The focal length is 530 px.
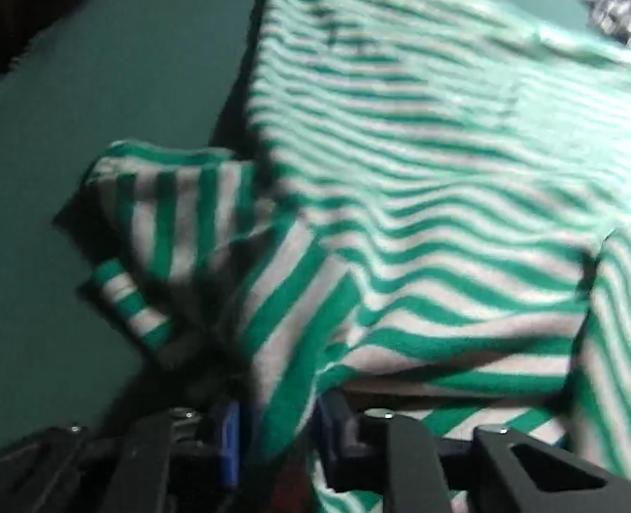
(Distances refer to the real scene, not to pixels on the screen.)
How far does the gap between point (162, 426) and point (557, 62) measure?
472 millimetres

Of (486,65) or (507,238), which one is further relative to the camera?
(486,65)

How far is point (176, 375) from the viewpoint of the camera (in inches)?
7.91

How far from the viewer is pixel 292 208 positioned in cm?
22.3

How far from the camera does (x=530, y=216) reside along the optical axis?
29.0 centimetres

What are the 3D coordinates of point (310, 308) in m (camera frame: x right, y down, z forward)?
(-0.001, 0.018, 0.180)

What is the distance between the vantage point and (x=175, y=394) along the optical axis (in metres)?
0.197

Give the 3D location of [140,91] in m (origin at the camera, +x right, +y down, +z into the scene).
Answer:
(-0.103, -0.099, 0.292)

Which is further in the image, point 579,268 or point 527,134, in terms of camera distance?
point 527,134

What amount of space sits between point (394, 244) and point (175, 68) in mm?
182

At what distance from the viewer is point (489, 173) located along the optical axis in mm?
309

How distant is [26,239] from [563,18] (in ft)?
1.982

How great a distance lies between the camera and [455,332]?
0.670 ft

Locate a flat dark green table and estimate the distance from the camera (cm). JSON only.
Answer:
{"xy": [117, 76], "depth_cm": 29.5}

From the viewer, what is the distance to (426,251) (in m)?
0.243

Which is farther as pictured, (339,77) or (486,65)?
(486,65)

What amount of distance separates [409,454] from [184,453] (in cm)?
4.2

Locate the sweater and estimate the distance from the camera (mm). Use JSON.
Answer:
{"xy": [457, 162], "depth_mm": 308}

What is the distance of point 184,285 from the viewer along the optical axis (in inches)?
8.23
